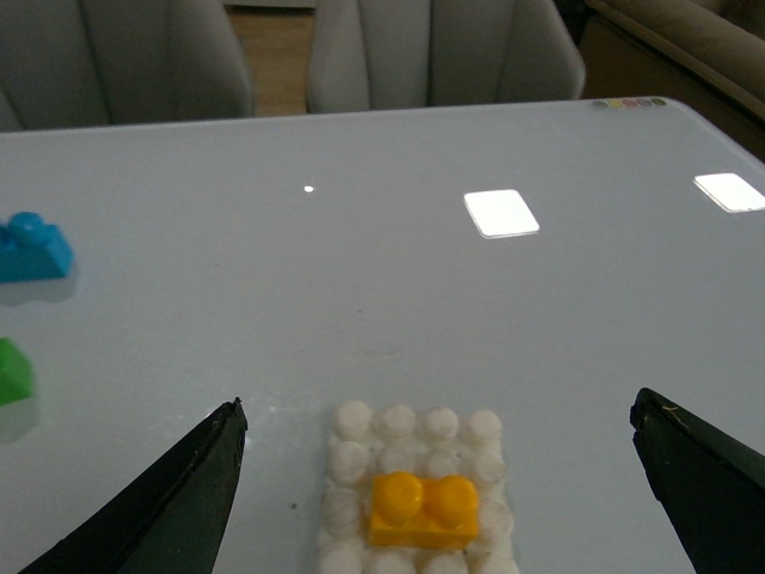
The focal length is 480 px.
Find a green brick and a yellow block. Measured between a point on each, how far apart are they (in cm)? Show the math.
Green brick: pixel (14, 365), depth: about 34.1 cm
Yellow block: pixel (421, 513), depth: about 27.6 cm
Gap across the image: about 29.8 cm
Depth gap = 34.1 - 27.6 = 6.5 cm
Straight-line distance = sqrt(gap across the image^2 + depth gap^2) = sqrt(29.8^2 + 6.5^2) = 30.5 cm
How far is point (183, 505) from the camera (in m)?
0.074
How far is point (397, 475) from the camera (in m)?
0.285
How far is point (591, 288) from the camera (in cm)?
48.6
